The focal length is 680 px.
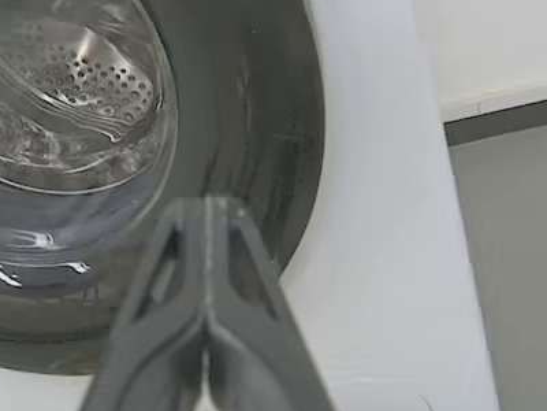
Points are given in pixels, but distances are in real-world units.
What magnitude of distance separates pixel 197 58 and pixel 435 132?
0.17 metres

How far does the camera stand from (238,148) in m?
0.44

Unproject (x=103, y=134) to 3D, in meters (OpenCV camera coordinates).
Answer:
(-0.141, -0.058, 0.544)

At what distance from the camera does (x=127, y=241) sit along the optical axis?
543mm

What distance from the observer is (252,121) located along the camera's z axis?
1.384 feet

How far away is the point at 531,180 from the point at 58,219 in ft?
2.33

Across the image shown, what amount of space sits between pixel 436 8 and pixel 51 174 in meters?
0.67

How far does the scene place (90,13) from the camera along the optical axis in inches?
18.77

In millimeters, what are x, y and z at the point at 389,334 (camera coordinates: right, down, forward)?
(93, 107, 584)

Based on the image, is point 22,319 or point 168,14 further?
point 22,319

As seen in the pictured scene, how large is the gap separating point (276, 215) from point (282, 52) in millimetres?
116

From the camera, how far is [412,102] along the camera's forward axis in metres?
0.46

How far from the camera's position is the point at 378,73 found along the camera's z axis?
45.1 centimetres

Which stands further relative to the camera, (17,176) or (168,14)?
(17,176)

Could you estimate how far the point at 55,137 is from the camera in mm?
546

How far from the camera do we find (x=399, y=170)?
491 mm

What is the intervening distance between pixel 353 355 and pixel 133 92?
0.955ft

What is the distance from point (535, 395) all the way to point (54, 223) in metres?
0.51

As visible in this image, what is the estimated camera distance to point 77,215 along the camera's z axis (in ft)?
1.89

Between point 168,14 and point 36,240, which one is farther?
point 36,240

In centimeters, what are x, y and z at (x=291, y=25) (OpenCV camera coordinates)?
(0.9, -10.1, 37.9)
